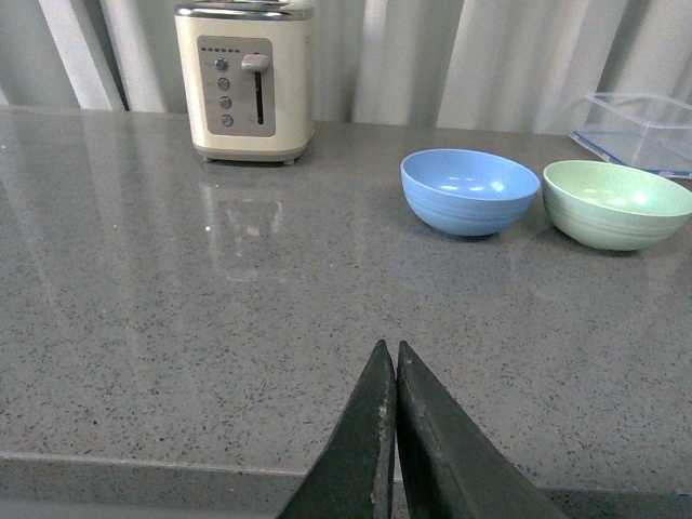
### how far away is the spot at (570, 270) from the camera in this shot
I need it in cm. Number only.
38.1

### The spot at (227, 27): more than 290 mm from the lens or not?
Yes.

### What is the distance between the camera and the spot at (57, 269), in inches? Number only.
13.9

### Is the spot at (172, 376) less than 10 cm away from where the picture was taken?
No.

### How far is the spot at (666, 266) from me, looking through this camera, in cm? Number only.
39.5

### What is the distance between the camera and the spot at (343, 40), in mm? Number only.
735

